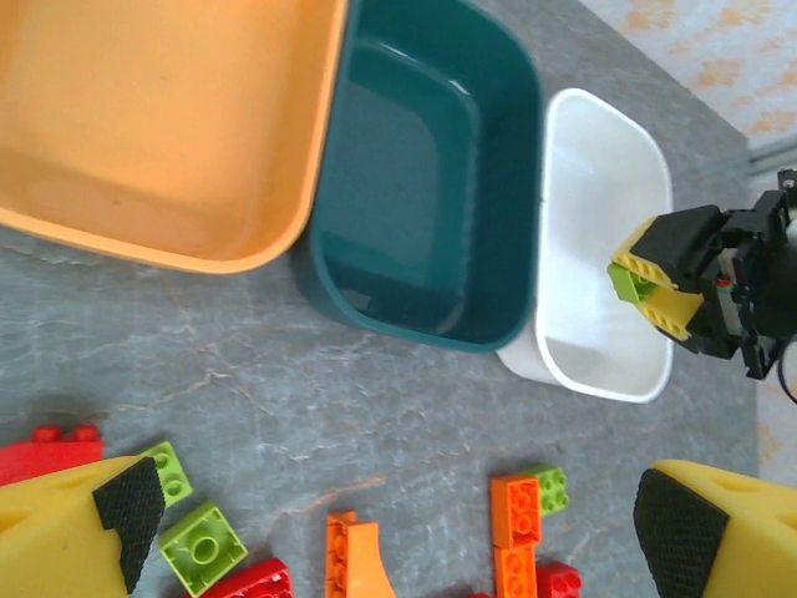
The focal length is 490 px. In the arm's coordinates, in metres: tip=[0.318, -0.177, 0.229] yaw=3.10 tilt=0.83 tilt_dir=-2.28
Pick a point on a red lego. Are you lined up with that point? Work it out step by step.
Red lego: at (51, 451)
Spot straight below the gripper: (186, 419)
Error right in the picture: about -0.061 m
Error up in the picture: about -0.010 m
Picture right, in the arm's axes = (cos(yaw), sin(yaw)) = (cos(3.10), sin(3.10)) = (-0.999, 0.042)
Picture up, in the arm's axes = (-sin(yaw), cos(yaw)) = (-0.042, -0.999)
Move = error right * picture right + error up * picture up = -0.061 * (-0.999, 0.042) + (-0.010) * (-0.042, -0.999) = (0.061, 0.007) m
Goal = tip + move = (0.318, -0.177) + (0.061, 0.007) = (0.379, -0.170) m
Distance to move = sqrt(0.061^2 + 0.007^2) = 0.061 m
Lined up (within 0.02 m)? 0.061 >= 0.02, so no
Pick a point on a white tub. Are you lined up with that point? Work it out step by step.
White tub: at (585, 341)
Spot straight below the gripper: (186, 419)
Error right in the picture: about 0.341 m
Error up in the picture: about 0.053 m
Picture right, in the arm's axes = (cos(yaw), sin(yaw)) = (cos(3.10), sin(3.10)) = (-0.999, 0.042)
Picture up, in the arm's axes = (-sin(yaw), cos(yaw)) = (-0.042, -0.999)
Move = error right * picture right + error up * picture up = 0.341 * (-0.999, 0.042) + 0.053 * (-0.042, -0.999) = (-0.343, -0.039) m
Goal = tip + move = (0.318, -0.177) + (-0.343, -0.039) = (-0.025, -0.216) m
Distance to move = sqrt((-0.343)^2 + (-0.039)^2) = 0.345 m
Lined up (within 0.02 m)? 0.345 >= 0.02, so no
